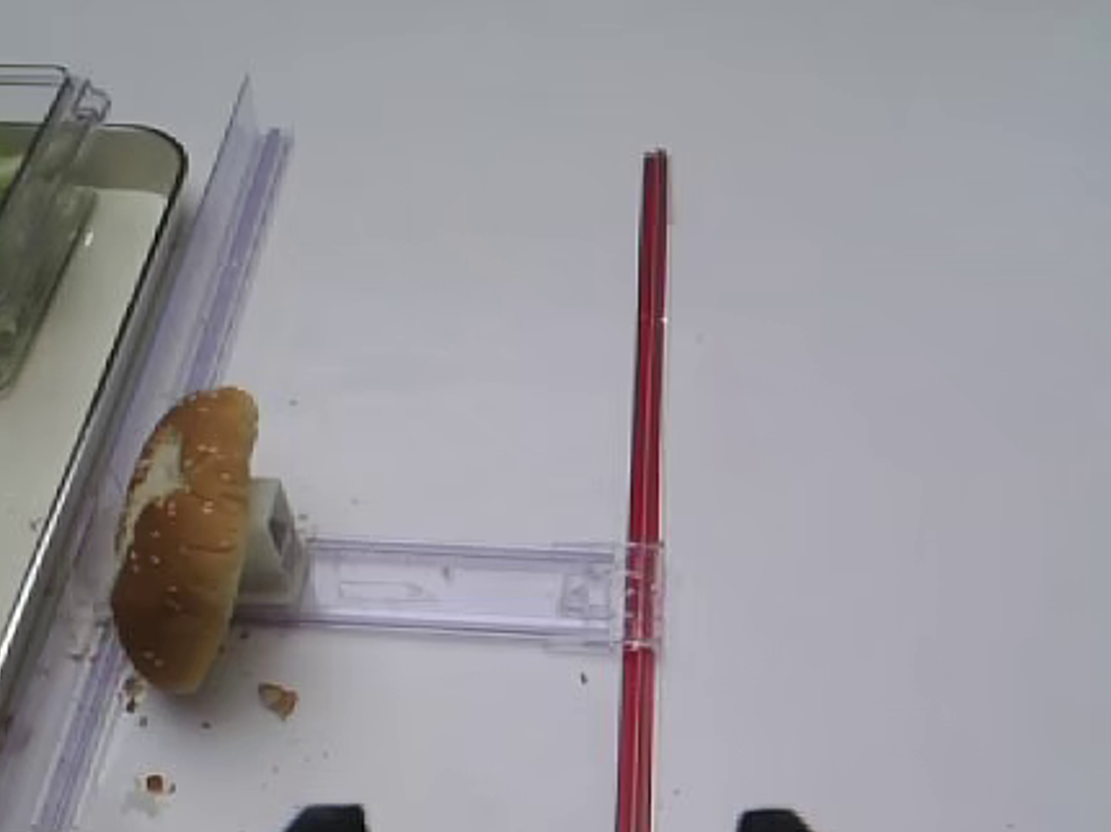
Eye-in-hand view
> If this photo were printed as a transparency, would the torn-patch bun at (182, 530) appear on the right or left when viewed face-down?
Right
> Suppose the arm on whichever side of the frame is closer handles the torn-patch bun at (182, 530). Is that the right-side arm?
No
